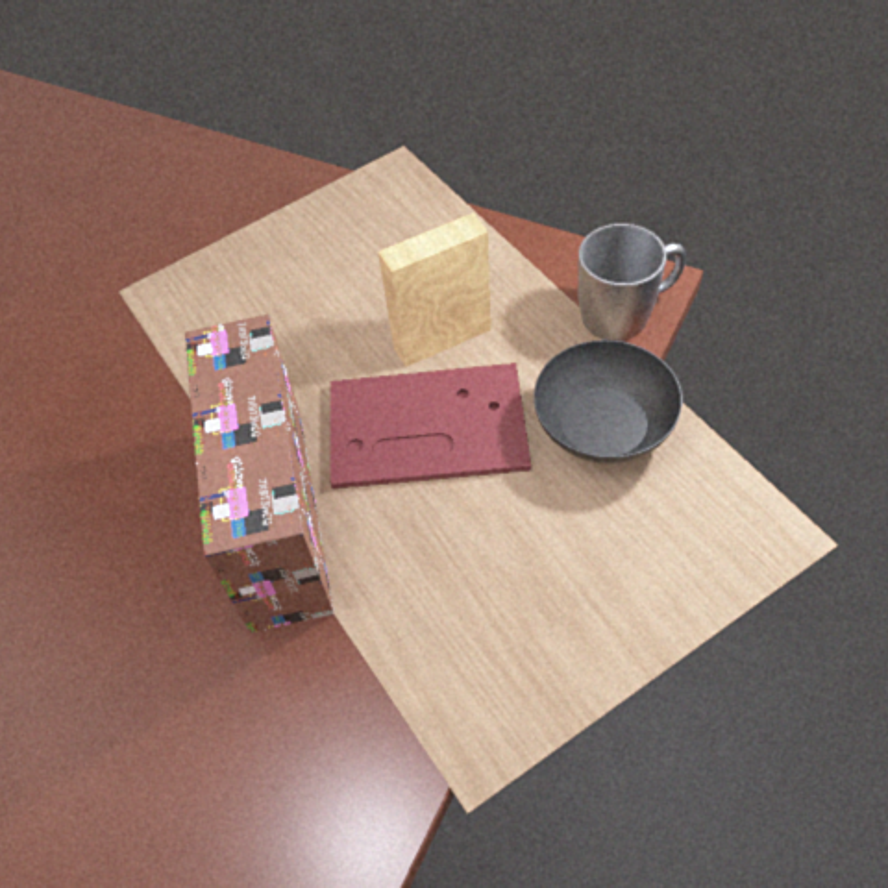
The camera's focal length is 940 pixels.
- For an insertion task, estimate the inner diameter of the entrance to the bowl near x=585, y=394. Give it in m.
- 0.123 meters
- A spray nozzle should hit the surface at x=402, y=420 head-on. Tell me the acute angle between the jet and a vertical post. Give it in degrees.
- 0 deg
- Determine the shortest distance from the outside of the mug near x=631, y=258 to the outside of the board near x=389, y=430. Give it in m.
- 0.079 meters
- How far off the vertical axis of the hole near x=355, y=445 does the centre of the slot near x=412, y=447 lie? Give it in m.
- 0.052 meters
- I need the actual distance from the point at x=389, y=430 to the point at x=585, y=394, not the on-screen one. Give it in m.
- 0.182 meters
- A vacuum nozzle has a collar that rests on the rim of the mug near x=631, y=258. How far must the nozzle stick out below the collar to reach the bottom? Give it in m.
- 0.082 meters
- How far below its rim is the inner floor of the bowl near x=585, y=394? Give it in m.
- 0.038 meters
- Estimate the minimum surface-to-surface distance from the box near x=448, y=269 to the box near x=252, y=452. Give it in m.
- 0.110 meters
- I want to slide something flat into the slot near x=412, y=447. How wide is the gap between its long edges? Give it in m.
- 0.025 meters
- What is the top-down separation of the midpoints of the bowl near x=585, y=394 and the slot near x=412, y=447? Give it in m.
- 0.172 meters
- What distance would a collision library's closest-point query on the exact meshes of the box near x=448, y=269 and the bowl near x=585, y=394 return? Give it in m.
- 0.090 meters
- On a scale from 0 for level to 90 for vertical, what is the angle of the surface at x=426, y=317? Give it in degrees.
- 90 deg
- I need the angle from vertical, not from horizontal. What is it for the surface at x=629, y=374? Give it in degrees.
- 41 deg
